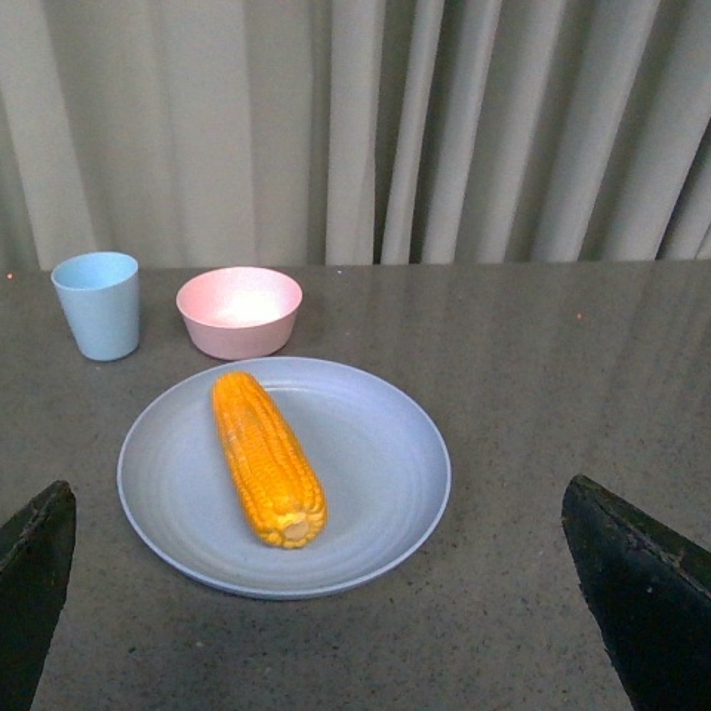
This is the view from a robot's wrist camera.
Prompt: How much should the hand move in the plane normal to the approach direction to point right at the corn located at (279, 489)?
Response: left: 0.2 cm / down: 17.1 cm

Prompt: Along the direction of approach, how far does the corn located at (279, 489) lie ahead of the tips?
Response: 19.0 cm

